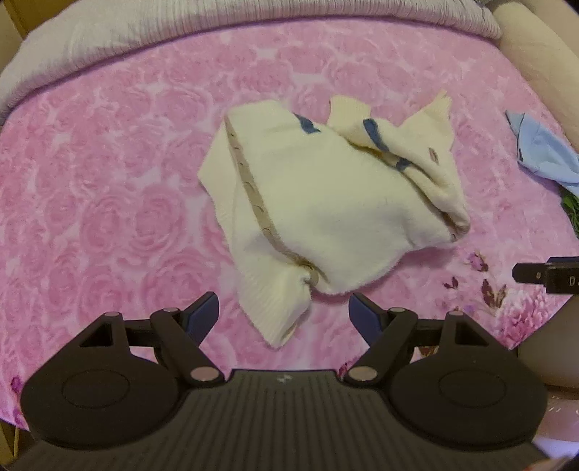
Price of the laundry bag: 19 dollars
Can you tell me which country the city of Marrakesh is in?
Marrakesh is in Morocco.

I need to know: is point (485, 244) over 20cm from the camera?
Yes

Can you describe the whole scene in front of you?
A crumpled cream piece of fabric with dark blue patches lies on a pink floral cover. Padded pale bedding runs along the top, and a bit of light blue cloth shows at the right. My black gripper fingers are at the bottom of the view.

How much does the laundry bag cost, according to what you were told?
The laundry bag costs 19 dollars.

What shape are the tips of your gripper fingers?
Rounded and blunt

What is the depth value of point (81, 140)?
44.6cm

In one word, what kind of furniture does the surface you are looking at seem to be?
Bed

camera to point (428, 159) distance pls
29.5cm

